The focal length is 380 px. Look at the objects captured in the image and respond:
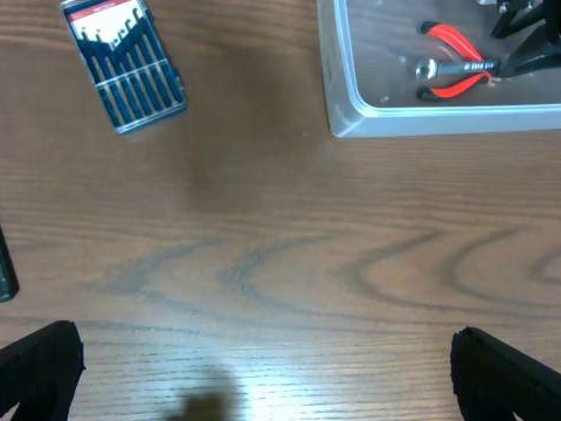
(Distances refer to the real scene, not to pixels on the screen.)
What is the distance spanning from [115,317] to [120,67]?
225 mm

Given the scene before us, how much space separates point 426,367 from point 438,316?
0.164 feet

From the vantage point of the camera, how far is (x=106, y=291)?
1.070ft

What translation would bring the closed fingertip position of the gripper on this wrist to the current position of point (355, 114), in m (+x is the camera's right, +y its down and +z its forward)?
(0.061, -0.107, 0.197)

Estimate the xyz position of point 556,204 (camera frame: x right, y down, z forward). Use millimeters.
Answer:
(290, -7, 405)

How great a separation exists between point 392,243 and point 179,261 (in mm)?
202

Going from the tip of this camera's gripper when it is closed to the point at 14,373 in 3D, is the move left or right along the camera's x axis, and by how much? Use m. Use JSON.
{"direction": "left", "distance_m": 0.047}

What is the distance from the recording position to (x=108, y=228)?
33.2 centimetres

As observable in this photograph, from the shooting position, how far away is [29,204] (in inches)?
12.76

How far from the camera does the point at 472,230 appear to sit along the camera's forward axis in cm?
38.6

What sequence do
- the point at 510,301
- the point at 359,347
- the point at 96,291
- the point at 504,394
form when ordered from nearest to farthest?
the point at 504,394 < the point at 96,291 < the point at 359,347 < the point at 510,301

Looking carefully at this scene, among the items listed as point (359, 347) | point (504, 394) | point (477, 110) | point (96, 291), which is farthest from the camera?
point (359, 347)

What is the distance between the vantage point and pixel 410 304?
36.7 cm

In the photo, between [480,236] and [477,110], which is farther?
[480,236]

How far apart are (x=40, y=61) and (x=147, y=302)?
0.794ft

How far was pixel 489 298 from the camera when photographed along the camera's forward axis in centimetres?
38.0

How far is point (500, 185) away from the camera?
0.397m

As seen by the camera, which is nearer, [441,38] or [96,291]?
[96,291]

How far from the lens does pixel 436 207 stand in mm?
383

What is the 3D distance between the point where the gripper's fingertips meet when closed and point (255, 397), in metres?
0.275

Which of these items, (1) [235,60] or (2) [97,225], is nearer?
(2) [97,225]

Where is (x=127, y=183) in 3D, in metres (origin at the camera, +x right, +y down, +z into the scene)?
(-0.139, -0.025, 0.339)

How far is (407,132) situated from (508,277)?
0.179 m

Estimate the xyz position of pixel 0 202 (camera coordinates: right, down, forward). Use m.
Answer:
(-0.245, -0.007, 0.321)

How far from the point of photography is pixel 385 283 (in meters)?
0.366

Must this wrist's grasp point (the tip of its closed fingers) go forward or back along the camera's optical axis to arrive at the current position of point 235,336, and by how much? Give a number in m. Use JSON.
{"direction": "forward", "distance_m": 0.244}

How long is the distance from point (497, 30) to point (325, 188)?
0.249 m
